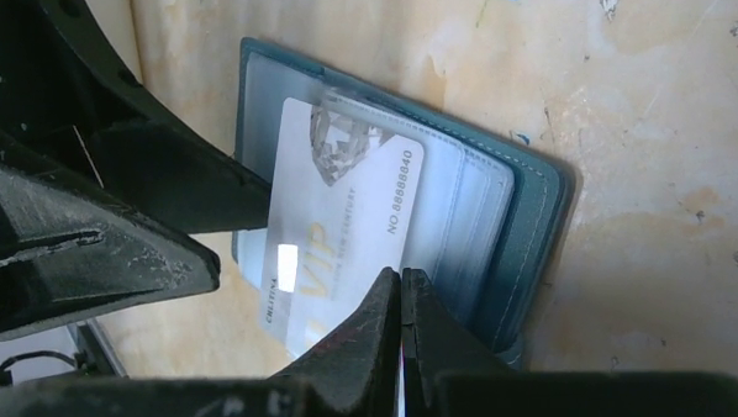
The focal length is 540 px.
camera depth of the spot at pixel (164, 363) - 39.2 cm
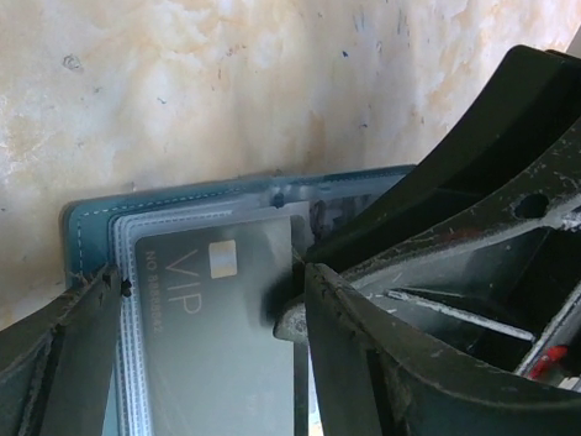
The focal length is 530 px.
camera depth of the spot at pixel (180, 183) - 16.6 cm
